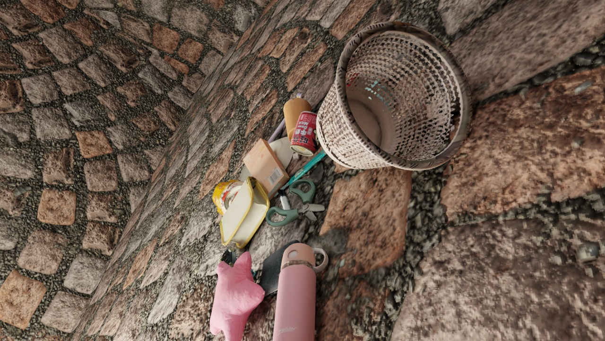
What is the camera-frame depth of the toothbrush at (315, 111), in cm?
110.5
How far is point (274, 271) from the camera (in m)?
0.868
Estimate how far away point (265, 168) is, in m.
1.132
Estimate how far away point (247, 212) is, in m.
1.091
